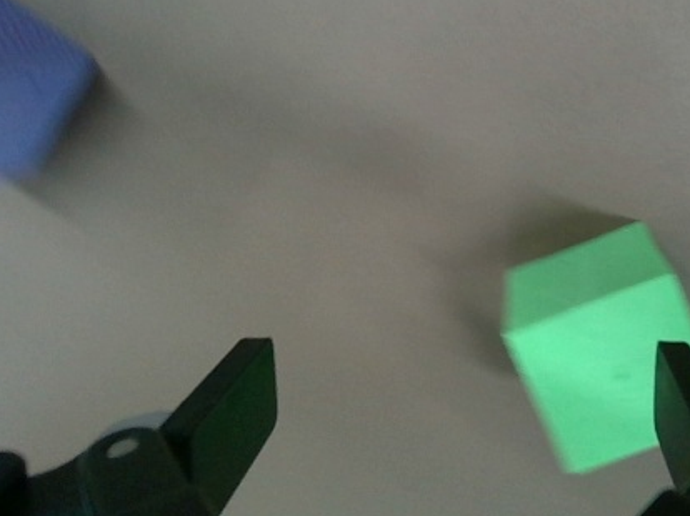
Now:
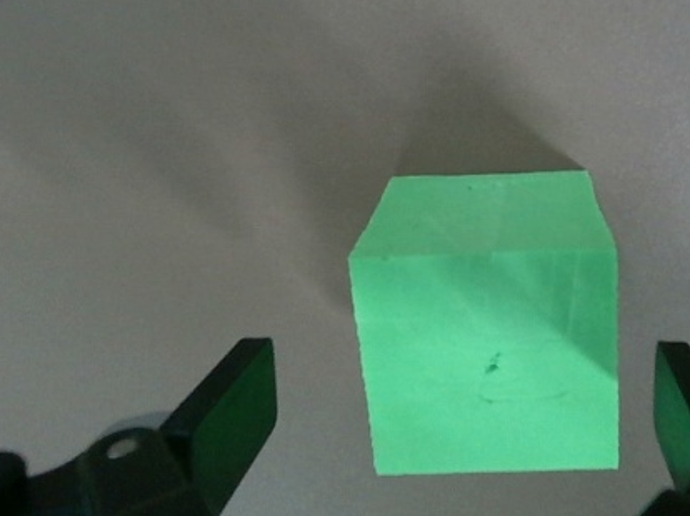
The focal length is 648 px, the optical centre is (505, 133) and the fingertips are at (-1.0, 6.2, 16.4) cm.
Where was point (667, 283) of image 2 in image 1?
out of view
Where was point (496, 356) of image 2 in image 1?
[622, 368]
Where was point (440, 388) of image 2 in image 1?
[593, 403]
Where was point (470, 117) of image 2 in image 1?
[548, 213]
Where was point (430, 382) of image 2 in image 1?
[585, 400]
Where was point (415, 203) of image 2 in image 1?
[531, 285]
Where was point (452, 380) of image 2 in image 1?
[599, 395]
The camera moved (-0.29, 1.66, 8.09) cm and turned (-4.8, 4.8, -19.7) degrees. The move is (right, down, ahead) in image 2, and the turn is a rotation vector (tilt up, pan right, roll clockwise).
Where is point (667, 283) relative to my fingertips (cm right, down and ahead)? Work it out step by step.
Same point in image 1: out of view, so can't triangulate
Estimated depth ~ 21.3 cm
Right of the camera = (x - centre x) * depth / focal length = (667 - 505) * 21.3 / 648 = 5.3 cm
Down from the camera = (y - centre y) * depth / focal length = (283 - 133) * 21.3 / 648 = 4.9 cm
From the fingertips = (right, down, depth) - fingertips = (5.3, 4.9, 21.3) - (-1.0, 6.2, 16.4) = (6.3, -1.3, 4.9) cm
Would closing now pinch that exact spot? no
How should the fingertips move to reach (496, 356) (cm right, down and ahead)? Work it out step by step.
Same point in image 1: (622, 368)
Lens distortion: small
Without the rotation = (622, 368) rotated by (4.8, -4.8, 19.7) degrees = (492, 323)
Parallax in y = 323 - 356 = -33 px
Pixels from centre = 323 - 133 = 190 px
Depth = (focal length * move down - pixels from centre * move ahead) / parallax = (648 * 1.66 - 190 * 8.09) / (-33) = (1075.68 - 1537.1) / (-33) = -461.42 / (-33) = 14.0 cm
Right of the camera = (x - centre x) * depth / focal length = (496 - 505) * 14.0 / 648 = -0.2 cm
Down from the camera = (y - centre y) * depth / focal length = (356 - 133) * 14.0 / 648 = 4.8 cm
From the fingertips = (right, down, depth) - fingertips = (-0.2, 4.8, 14.0) - (-1.0, 6.2, 16.4) = (0.8, -1.4, -2.4) cm
Would closing now pinch that exact spot? maybe
